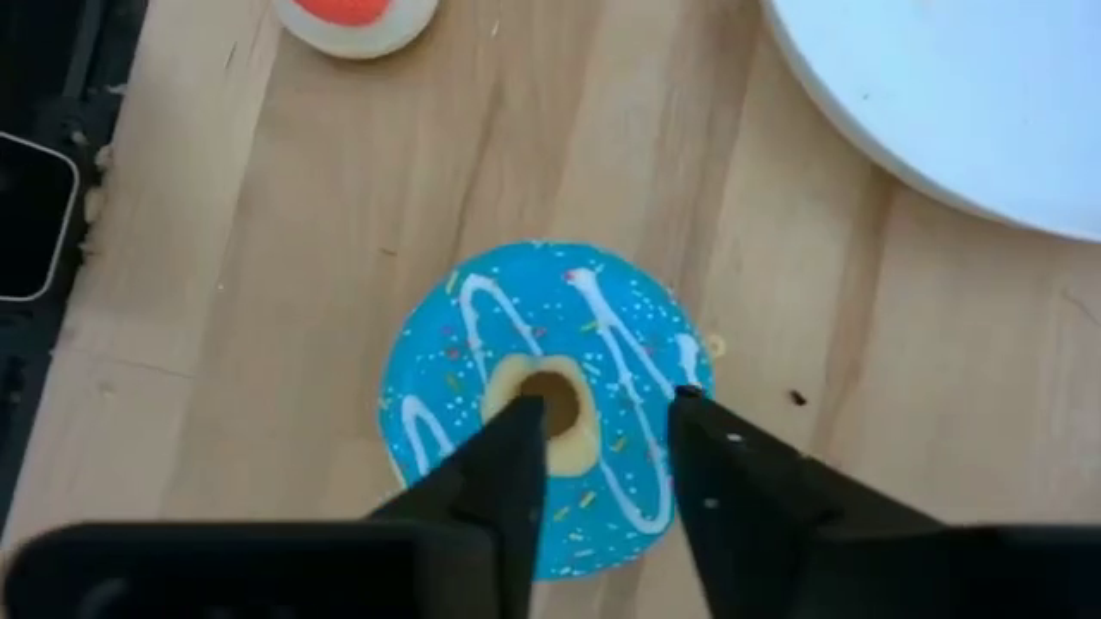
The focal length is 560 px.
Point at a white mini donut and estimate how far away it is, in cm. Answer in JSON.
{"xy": [346, 42], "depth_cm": 15.4}
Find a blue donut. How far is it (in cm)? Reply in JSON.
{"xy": [537, 300], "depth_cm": 13.1}
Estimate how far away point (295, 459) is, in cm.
15.9
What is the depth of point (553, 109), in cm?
16.2
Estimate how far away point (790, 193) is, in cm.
15.6
